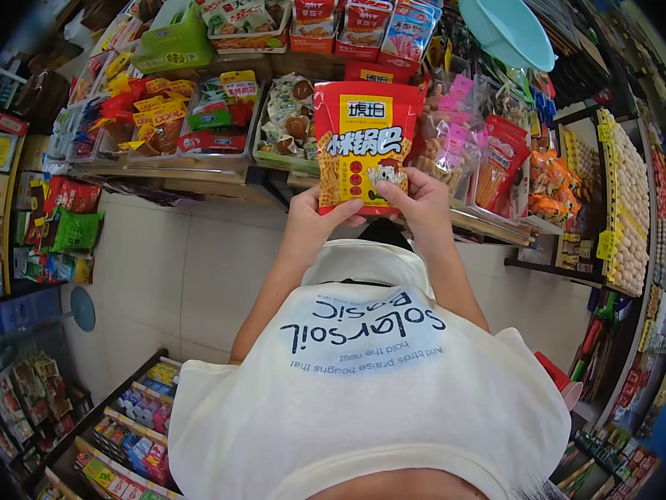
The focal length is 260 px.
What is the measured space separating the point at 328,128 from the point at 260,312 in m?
0.27

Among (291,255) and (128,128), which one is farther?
(128,128)

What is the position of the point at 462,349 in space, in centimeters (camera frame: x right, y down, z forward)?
(13.5, 10.2, 22.9)

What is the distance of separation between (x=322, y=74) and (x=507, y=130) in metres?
0.41

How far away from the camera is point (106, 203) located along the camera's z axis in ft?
4.37

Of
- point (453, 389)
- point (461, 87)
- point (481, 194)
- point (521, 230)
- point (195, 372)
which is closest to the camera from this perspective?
point (453, 389)

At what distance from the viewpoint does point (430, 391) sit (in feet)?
0.58

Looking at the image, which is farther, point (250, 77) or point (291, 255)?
point (250, 77)

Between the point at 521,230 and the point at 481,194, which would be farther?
the point at 521,230

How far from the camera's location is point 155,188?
86.3 centimetres

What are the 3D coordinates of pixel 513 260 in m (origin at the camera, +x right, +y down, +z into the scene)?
(1.257, 0.062, 1.467)

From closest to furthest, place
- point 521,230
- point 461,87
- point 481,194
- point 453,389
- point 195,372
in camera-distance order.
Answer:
1. point 453,389
2. point 195,372
3. point 461,87
4. point 481,194
5. point 521,230

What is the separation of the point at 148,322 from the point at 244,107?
170.6 centimetres

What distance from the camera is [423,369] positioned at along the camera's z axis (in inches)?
7.89

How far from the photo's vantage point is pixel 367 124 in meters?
0.26

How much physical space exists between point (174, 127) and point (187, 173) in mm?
149

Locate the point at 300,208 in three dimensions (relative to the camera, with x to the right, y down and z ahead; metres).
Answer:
(-0.042, -0.053, 0.325)

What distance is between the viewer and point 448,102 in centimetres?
40.7

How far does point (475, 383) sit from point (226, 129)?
551 mm

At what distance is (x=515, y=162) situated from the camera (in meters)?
0.44

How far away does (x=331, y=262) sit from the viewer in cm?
44.5

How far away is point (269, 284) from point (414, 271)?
10.63 inches

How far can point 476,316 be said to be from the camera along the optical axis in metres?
0.35
